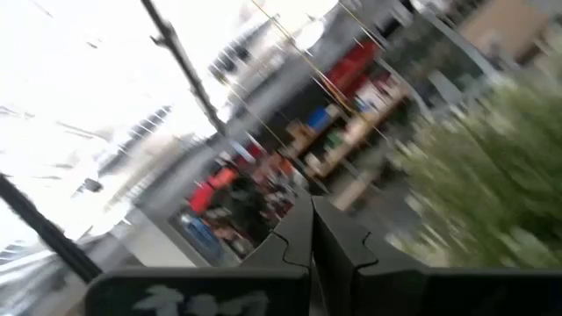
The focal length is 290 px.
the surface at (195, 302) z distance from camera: 4 centimeters
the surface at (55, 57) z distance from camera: 219 centimeters
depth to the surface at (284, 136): 346 centimeters
